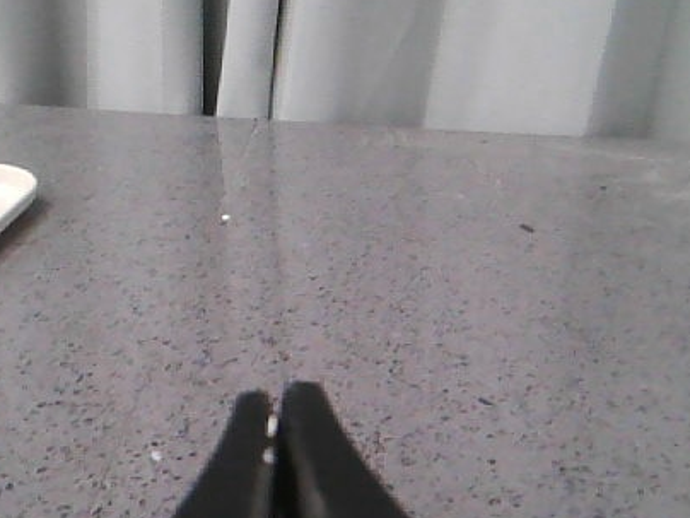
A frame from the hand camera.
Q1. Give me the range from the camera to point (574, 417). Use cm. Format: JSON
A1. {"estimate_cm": 30.5}

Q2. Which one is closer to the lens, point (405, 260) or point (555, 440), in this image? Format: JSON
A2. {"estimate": "point (555, 440)"}

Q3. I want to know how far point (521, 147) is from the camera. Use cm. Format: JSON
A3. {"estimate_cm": 60.2}

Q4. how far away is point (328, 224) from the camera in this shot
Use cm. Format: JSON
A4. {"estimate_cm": 45.2}

